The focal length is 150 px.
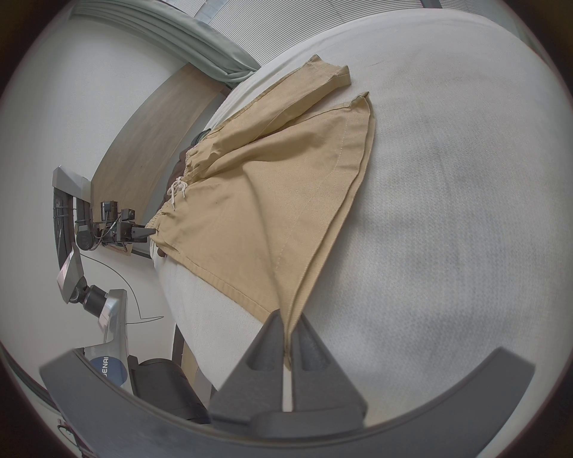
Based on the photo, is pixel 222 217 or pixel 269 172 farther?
pixel 222 217

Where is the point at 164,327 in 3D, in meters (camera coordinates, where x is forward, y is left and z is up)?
(0.855, 0.916, -0.738)

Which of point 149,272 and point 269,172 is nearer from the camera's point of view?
point 269,172

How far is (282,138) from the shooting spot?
156mm

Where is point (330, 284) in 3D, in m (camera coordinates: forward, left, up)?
(0.093, -0.028, -0.034)

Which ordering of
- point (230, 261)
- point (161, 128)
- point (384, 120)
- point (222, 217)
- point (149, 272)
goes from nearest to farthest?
point (384, 120)
point (230, 261)
point (222, 217)
point (161, 128)
point (149, 272)

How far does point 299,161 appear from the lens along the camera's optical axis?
5.66 inches

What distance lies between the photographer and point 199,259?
0.19m

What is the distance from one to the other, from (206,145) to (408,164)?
1.410ft

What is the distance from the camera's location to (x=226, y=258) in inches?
6.37

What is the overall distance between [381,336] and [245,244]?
13.3 cm

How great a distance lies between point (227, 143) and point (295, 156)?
154mm

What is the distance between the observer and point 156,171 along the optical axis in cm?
74.0

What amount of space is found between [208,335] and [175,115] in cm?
127.9

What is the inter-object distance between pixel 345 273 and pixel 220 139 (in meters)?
0.28

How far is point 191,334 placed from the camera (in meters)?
0.17

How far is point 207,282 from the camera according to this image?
17.6 centimetres

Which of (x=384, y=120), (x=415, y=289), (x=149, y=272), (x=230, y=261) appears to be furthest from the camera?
(x=149, y=272)

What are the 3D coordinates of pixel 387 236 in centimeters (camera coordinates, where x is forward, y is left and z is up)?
(8.0, -5.9, -0.4)

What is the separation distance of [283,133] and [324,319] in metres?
0.18

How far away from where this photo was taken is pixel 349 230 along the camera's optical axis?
0.10 metres

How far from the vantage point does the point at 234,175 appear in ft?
0.73

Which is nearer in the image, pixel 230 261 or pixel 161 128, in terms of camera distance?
pixel 230 261
